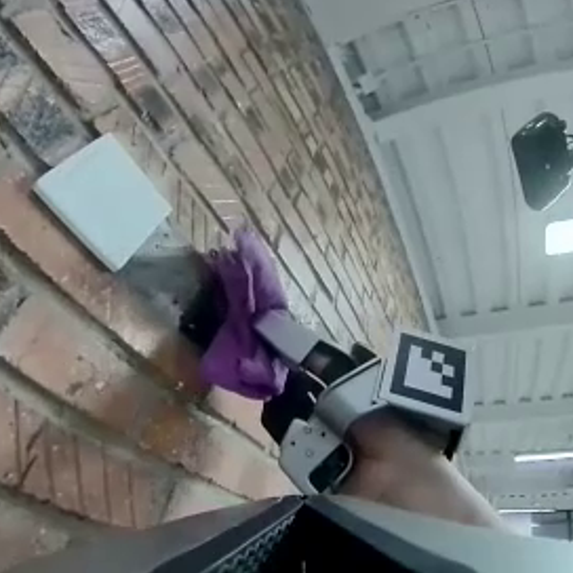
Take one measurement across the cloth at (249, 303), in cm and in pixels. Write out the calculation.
Real size ≈ 14.5 cm
Endpoints: (241, 395), (256, 237)
Apparent size = √((256 − 241)² + (395 − 237)²) = 159 px
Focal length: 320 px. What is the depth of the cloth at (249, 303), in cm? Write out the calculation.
Depth = focal length × real size / apparent size = 320 × 14.5 / 159 = 29.2 cm
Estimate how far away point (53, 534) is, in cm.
15.9
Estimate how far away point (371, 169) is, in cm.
99.8
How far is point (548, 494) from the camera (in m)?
2.92
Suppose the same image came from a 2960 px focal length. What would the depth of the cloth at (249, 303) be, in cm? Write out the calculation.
Depth = focal length × real size / apparent size = 2960 × 14.5 / 159 = 269.9 cm
